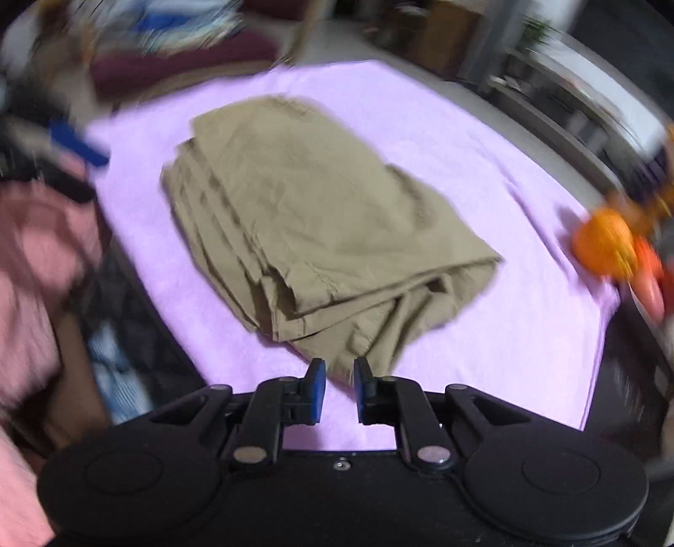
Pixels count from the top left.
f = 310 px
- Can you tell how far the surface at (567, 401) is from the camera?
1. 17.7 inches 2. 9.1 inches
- 2
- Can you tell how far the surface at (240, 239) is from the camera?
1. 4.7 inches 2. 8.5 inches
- 2
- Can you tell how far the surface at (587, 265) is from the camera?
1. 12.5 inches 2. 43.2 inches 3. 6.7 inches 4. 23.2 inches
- 1
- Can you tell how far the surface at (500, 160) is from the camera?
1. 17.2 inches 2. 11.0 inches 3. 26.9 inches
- 1
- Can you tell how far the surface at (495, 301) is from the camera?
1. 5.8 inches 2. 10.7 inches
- 2
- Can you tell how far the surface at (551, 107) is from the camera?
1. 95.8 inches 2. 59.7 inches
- 2
